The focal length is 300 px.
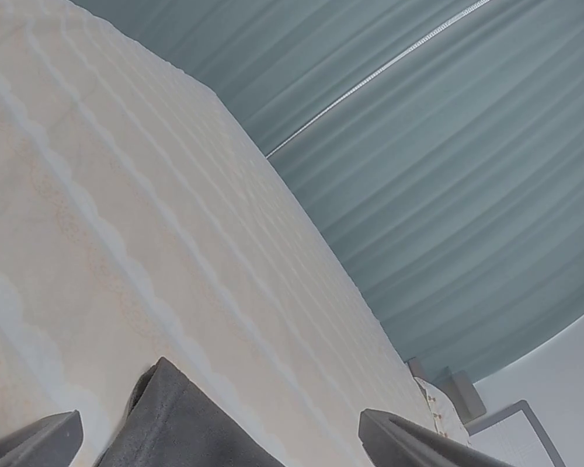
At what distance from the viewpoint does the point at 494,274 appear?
142.3cm

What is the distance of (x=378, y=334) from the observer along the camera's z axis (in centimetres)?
94.2

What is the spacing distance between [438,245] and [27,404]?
1552 millimetres

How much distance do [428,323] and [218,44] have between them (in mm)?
1685

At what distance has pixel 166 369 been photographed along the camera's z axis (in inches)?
4.82

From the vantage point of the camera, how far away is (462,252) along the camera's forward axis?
4.621 ft

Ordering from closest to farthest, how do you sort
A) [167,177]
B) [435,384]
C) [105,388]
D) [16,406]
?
[16,406], [105,388], [167,177], [435,384]

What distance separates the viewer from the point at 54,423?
0.06 metres

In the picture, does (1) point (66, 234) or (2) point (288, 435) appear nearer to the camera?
(1) point (66, 234)

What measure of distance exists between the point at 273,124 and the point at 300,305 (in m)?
1.11

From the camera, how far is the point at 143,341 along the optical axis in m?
0.13

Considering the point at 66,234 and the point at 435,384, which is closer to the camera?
the point at 66,234

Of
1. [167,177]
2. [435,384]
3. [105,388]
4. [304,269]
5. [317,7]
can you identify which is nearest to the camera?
[105,388]

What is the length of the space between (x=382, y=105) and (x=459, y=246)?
72.5 centimetres

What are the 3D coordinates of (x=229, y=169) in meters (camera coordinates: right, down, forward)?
(-0.100, -0.108, 0.494)

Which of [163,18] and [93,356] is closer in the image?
[93,356]

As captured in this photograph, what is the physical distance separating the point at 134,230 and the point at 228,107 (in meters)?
1.30

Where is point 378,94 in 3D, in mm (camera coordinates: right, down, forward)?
(387, -598, 1284)

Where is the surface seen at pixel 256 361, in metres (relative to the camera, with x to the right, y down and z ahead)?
(-0.024, 0.093, 0.209)

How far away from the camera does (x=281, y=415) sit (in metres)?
0.19

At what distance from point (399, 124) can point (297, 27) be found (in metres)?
0.60

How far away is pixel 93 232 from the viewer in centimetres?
13.9

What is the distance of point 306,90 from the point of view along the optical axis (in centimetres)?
129.6
